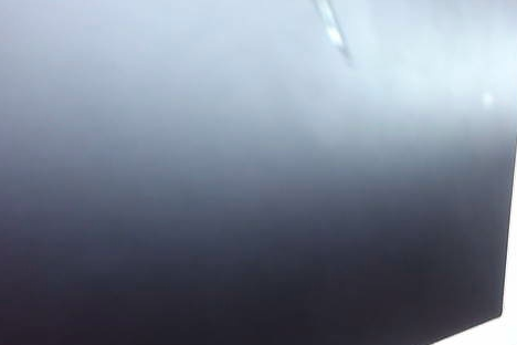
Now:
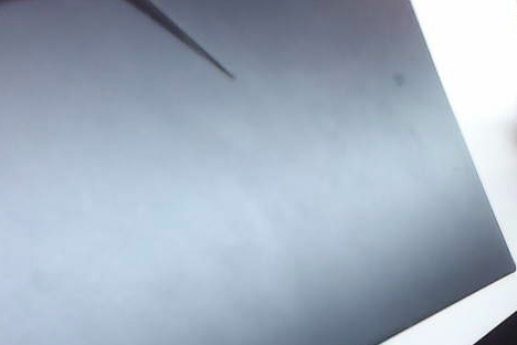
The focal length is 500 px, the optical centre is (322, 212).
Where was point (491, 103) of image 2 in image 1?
out of view
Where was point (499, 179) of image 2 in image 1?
out of view
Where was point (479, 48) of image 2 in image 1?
out of view
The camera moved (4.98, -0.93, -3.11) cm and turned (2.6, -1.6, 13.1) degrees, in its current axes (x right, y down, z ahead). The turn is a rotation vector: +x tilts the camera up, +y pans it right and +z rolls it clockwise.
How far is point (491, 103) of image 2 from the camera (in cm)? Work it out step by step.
In image 1: out of view, so can't triangulate
Depth by eye ~ 52.9 cm
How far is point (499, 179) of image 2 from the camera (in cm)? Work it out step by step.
In image 1: out of view, so can't triangulate
Depth by eye ~ 51.7 cm
